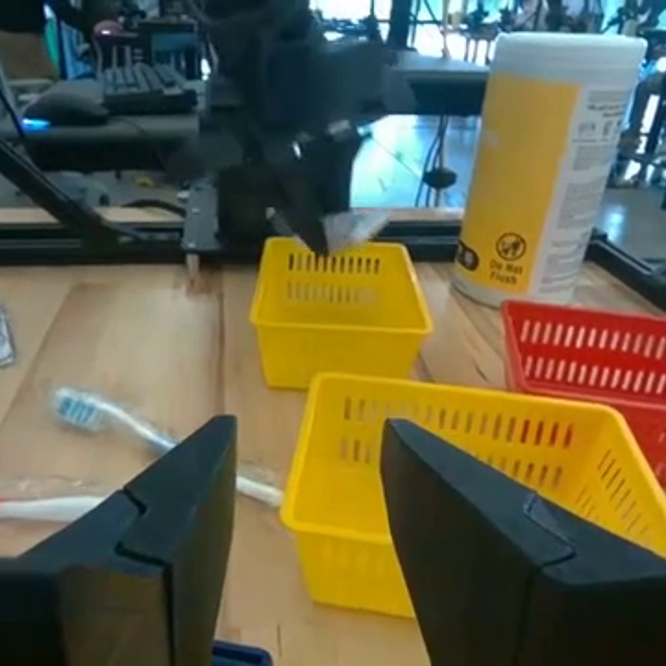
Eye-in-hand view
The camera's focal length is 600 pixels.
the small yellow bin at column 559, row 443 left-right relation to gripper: right
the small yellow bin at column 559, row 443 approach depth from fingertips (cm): 16
